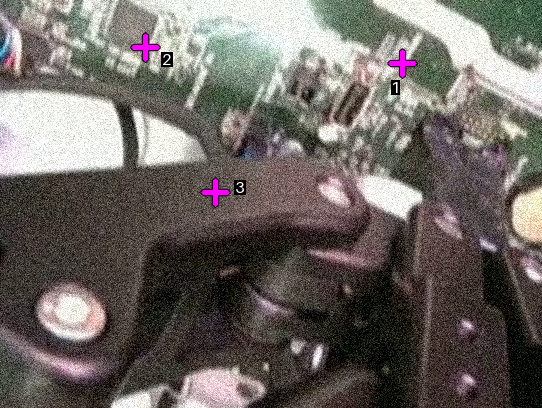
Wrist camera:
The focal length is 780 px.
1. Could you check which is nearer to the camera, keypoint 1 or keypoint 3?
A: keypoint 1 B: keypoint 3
B
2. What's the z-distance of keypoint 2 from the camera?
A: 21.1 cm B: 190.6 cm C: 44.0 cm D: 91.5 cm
A
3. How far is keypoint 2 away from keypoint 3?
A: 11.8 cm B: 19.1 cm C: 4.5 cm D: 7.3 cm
A
